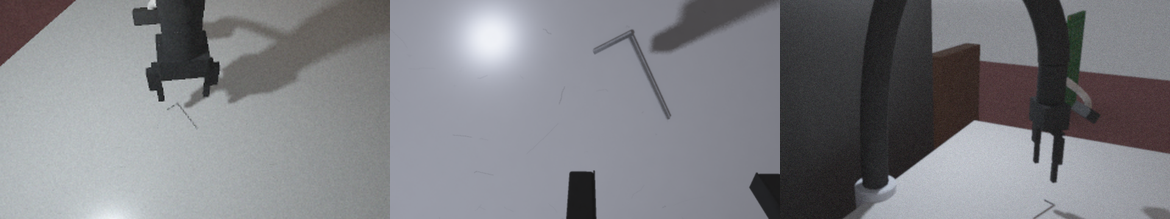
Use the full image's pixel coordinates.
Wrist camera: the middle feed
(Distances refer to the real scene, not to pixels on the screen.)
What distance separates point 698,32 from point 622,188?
5.89 inches

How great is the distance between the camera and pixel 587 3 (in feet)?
0.578

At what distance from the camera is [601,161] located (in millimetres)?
245

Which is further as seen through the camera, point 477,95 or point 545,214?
point 545,214

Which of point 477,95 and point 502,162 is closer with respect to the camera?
point 477,95

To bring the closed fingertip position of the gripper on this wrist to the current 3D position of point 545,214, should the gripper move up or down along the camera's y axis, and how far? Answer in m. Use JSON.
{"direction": "down", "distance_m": 0.072}

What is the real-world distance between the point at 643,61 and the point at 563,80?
0.057 m

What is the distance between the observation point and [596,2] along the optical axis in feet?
0.577

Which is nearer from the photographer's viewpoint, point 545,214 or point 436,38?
point 436,38

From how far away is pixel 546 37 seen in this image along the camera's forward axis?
0.616 feet

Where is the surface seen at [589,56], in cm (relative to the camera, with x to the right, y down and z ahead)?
(0.3, -3.6, 19.5)

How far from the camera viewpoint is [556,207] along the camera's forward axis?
0.911ft

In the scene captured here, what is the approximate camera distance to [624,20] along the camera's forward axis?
0.182m

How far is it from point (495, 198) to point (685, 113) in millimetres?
190

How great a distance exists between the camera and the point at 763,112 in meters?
0.216

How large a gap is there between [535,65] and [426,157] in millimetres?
133

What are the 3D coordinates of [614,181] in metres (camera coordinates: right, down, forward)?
(0.027, 0.066, 0.258)

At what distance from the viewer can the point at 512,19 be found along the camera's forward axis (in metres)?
0.182

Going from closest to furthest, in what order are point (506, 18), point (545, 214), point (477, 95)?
1. point (506, 18)
2. point (477, 95)
3. point (545, 214)

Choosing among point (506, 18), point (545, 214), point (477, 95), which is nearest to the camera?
point (506, 18)

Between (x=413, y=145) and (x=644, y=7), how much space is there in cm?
21.1

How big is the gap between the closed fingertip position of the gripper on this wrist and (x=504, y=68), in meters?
0.134

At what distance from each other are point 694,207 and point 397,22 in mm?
286

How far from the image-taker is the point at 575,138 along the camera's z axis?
0.232 metres

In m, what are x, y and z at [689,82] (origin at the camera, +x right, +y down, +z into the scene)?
(0.075, -0.019, 0.204)

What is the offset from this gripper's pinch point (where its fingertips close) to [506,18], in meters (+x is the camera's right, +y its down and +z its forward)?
(-0.090, -0.089, 0.054)
